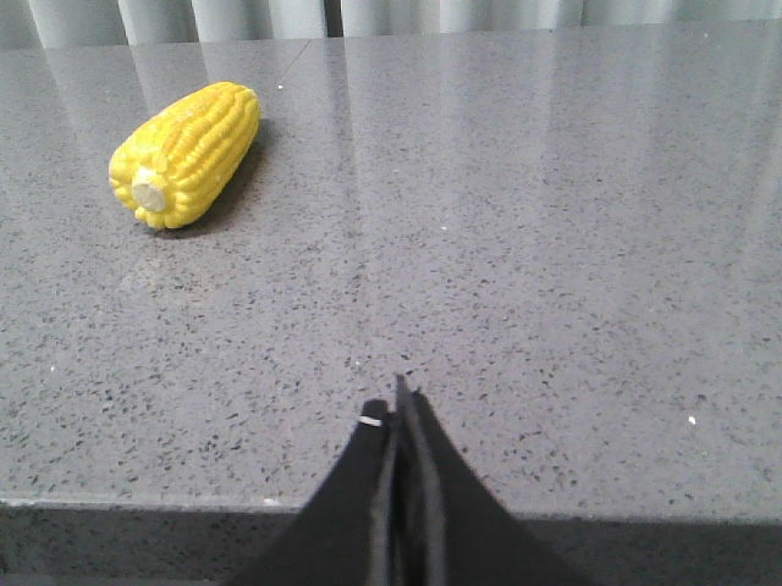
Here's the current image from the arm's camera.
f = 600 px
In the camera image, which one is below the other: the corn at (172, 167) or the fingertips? the fingertips
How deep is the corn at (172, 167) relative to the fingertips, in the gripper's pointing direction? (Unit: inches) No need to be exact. roughly 8 in
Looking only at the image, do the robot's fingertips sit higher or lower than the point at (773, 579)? higher
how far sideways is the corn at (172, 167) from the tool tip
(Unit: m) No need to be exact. 0.11 m left
